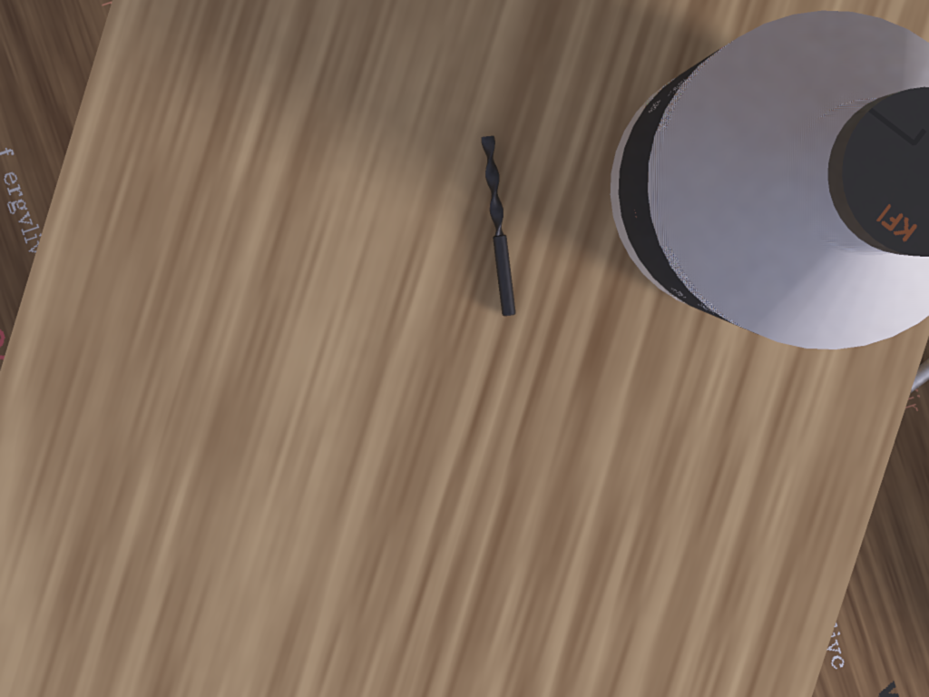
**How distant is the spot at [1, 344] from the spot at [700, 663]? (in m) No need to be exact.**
0.44

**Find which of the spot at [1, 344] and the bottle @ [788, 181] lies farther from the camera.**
spot at [1, 344]

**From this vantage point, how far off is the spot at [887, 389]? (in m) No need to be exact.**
0.73

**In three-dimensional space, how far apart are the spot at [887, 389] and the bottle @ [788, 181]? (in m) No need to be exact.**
0.25

